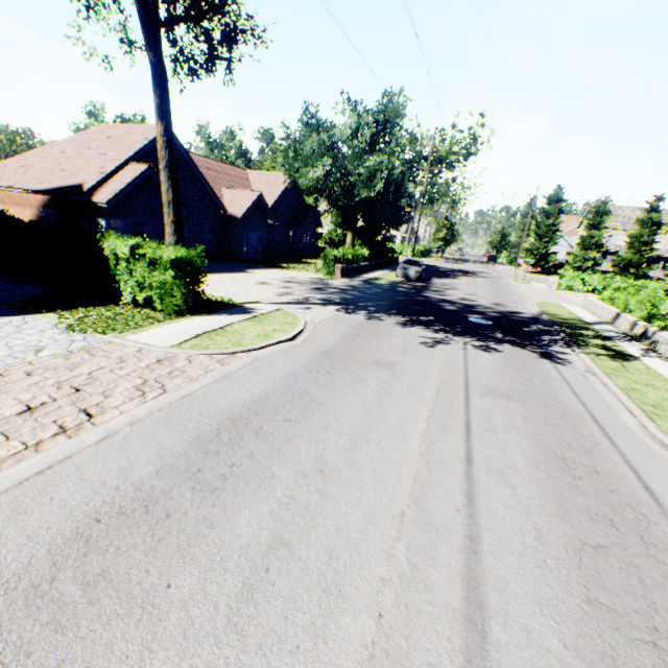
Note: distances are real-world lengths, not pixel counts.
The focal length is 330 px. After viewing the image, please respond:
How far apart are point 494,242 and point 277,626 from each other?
262 ft

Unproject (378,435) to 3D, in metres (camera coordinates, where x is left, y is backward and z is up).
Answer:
(-0.78, -5.86, -1.78)

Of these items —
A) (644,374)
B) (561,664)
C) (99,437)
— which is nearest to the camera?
(561,664)

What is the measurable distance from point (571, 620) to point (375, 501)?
2195 millimetres

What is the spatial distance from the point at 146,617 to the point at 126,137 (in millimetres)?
23574

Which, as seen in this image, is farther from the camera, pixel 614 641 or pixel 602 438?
pixel 602 438

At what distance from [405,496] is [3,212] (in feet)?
65.8

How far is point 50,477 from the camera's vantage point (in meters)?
4.18

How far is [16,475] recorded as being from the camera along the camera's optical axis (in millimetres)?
4148

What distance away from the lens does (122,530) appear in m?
3.62

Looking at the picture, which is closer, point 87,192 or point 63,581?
point 63,581

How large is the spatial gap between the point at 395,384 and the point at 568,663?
533cm

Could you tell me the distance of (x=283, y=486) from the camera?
447cm

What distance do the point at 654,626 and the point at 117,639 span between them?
4971mm

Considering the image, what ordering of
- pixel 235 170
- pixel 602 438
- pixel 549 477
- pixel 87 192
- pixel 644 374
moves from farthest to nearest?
1. pixel 235 170
2. pixel 87 192
3. pixel 644 374
4. pixel 602 438
5. pixel 549 477

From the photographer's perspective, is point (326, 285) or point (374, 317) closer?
point (374, 317)

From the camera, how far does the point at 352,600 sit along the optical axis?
321cm

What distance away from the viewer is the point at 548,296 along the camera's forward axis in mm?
26266

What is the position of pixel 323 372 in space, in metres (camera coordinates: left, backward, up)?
(0.27, -8.12, -0.93)

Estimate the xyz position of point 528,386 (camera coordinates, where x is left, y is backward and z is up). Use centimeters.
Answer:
(-511, -877, -138)

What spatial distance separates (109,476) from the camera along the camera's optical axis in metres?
4.30

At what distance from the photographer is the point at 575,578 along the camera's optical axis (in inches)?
145

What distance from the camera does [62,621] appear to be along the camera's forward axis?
279 cm
